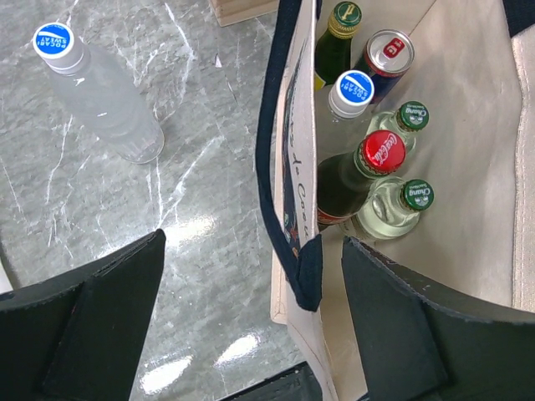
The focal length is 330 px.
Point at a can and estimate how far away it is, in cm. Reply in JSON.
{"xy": [389, 54], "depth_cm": 33.6}
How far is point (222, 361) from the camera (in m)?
0.399
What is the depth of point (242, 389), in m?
0.395
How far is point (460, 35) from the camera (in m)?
0.289
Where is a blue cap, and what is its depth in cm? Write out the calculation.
Location: (53, 40)
Endpoints: (34, 39), (71, 39)
Span in the image = 71 - 34 = 37 px
Physical span ≈ 2.6 cm
Distance from the camera = focal length * physical span / span in the image = 330 * 2.6 / 37 = 23.2 cm
